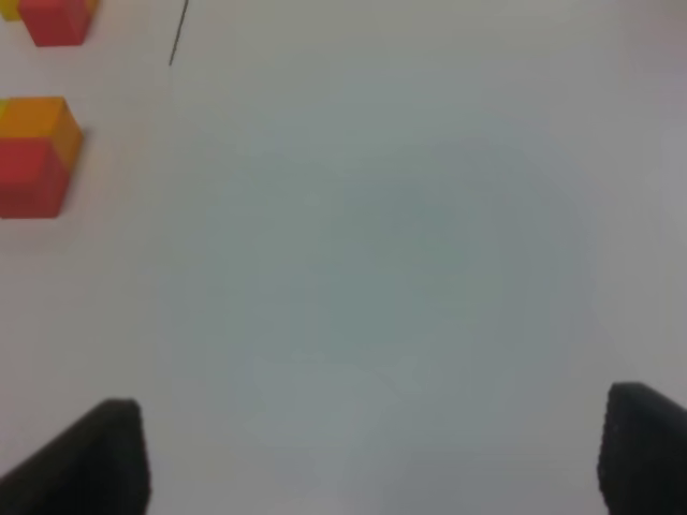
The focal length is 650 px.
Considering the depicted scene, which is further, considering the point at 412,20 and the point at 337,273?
the point at 412,20

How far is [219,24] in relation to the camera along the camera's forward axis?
0.59 metres

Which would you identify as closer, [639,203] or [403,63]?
[639,203]

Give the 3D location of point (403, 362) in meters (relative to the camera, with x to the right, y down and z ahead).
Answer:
(0.034, 0.061, 0.387)

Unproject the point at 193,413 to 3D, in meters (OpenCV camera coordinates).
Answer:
(-0.086, 0.088, 0.372)

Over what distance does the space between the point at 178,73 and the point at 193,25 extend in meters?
0.07

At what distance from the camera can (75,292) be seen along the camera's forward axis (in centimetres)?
42.3

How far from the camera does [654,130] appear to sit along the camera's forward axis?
492 mm

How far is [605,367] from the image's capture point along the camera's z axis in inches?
15.02

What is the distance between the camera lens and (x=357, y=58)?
0.55 meters

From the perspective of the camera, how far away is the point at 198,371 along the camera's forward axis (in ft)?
1.27

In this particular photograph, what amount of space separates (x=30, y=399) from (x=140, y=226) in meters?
0.13

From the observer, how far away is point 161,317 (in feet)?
1.35

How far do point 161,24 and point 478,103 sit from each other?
291mm

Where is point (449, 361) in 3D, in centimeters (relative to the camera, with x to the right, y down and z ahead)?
(6.1, 6.1, 38.7)

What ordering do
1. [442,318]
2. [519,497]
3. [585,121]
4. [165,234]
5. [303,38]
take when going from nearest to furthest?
[519,497], [442,318], [165,234], [585,121], [303,38]

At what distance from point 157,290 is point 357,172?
16.4 cm

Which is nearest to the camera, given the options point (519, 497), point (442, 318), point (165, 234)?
point (519, 497)

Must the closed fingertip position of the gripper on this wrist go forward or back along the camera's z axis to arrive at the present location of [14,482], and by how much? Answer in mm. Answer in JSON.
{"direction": "back", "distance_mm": 31}

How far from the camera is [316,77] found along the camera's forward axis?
21.27 inches

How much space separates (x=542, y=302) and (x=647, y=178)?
13.5 cm

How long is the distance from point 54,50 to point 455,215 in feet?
1.24

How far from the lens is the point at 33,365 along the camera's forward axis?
39.3 centimetres

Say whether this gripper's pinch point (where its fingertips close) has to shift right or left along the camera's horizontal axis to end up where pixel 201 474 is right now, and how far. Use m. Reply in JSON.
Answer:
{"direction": "left", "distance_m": 0.080}

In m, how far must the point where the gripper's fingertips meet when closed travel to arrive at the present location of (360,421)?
0.25

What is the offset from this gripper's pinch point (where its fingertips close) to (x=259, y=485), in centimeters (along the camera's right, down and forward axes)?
(-4.8, 9.0, 22.7)

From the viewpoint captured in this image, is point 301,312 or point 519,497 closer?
point 519,497
